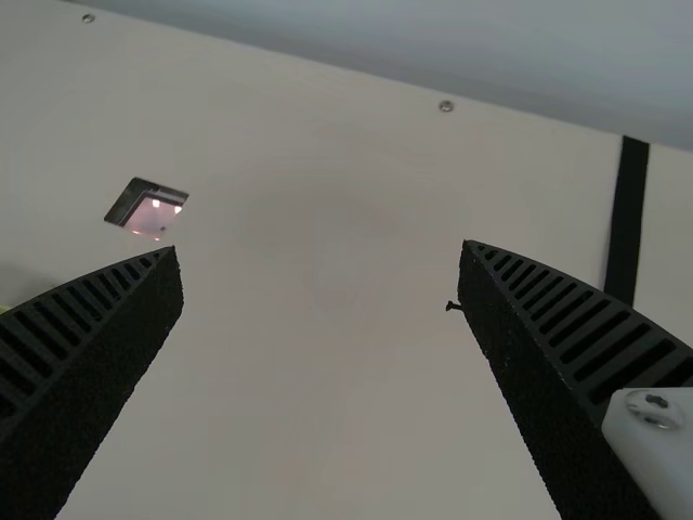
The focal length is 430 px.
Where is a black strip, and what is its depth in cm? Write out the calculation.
Location: (629, 197)
Edge pixels: (612, 219), (641, 222)
Span in the image = √((641 − 612)² + (222 − 219)²) = 29 px
True span ≈ 2.4 cm
Depth = focal length × true span ÷ span in the image = 430 × 2.4 ÷ 29 = 35.6 cm
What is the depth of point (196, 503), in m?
0.277
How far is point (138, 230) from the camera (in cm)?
37.5
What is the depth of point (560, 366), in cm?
7.3
